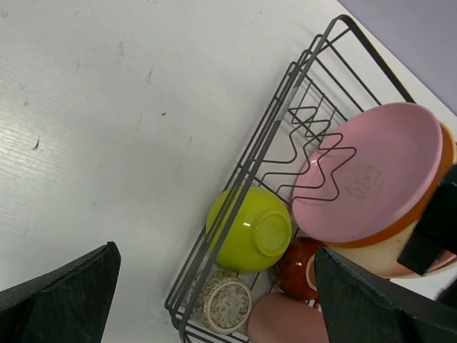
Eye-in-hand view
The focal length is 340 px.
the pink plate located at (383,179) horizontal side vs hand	right
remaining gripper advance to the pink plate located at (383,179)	0.215 metres
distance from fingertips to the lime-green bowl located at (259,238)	0.232 metres
